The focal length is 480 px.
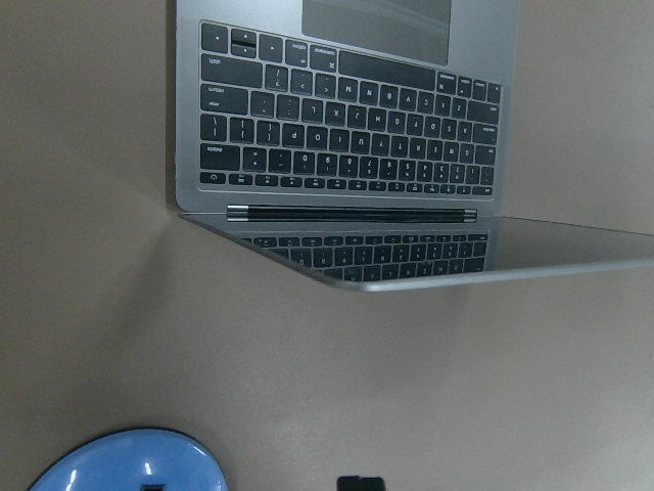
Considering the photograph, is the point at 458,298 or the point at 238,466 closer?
the point at 238,466

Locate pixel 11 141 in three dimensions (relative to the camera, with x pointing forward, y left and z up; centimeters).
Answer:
(26.3, 17.6, 5.9)

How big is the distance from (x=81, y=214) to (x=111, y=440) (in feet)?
0.48

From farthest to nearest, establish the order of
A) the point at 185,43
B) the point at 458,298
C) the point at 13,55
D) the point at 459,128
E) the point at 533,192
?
1. the point at 533,192
2. the point at 458,298
3. the point at 459,128
4. the point at 185,43
5. the point at 13,55

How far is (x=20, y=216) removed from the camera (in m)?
0.27

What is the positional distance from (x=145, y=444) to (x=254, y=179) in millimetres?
192

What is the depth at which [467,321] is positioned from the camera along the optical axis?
1.529 feet

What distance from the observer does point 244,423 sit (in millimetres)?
359

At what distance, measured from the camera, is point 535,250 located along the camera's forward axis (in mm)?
221

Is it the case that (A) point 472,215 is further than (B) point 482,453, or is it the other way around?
(B) point 482,453

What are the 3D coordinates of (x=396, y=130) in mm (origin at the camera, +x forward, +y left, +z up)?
(380, -56, 94)

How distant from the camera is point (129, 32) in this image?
0.28m

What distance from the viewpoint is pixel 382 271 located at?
0.503 feet

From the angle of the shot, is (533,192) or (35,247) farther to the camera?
(533,192)

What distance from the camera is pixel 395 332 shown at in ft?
1.39

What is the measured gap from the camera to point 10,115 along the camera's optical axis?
0.857ft

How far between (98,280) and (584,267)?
10.47 inches

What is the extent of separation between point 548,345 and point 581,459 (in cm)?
19.0

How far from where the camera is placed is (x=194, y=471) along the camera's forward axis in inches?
13.11

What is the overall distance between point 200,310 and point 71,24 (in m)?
0.19

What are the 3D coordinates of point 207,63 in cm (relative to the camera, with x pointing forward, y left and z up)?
(30.2, 7.6, 11.7)

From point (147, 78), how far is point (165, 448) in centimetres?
24.2

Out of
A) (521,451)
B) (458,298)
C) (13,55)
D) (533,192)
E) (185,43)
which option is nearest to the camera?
(13,55)
